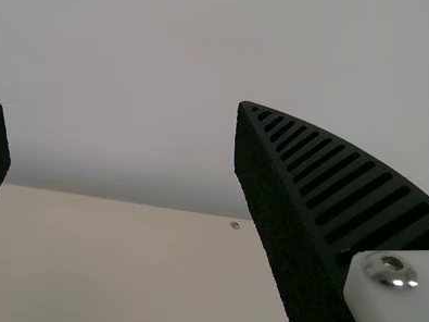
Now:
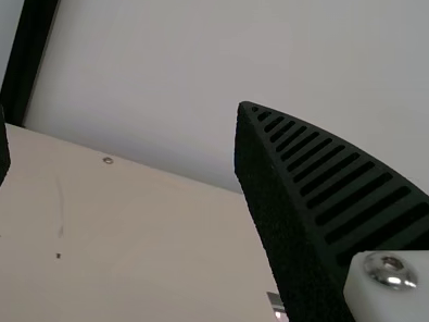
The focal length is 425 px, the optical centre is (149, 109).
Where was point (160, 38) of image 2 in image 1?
out of view
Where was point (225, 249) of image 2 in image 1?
[74, 279]
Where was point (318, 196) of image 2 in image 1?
on the gripper
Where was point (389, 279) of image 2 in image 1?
on the gripper
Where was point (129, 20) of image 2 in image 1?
out of view
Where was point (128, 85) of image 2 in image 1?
out of view
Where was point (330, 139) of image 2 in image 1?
on the gripper
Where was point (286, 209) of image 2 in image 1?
on the gripper
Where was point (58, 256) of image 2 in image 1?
out of view
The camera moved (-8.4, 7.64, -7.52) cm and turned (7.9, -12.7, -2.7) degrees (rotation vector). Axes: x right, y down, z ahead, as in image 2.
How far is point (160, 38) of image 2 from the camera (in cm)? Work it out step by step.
Match in image 1: out of view, so can't triangulate
Depth by eye ≈ 60.7 cm
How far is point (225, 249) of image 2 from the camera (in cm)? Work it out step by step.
Match in image 1: (74, 279)
Lens distortion: small
Without the rotation = (74, 279) rotated by (-7.9, 12.7, 2.7) degrees = (158, 346)
Parallax in y = 346 − 249 = 97 px
Pixels from centre = 346 − 109 = 237 px
Depth = (focal length × move down − pixels from centre × move ahead) / parallax = (425 × 7.64 − 237 × (-7.52)) / 97 = (3247 − (-1782.24)) / 97 = 5029.24 / 97 = 51.8 cm
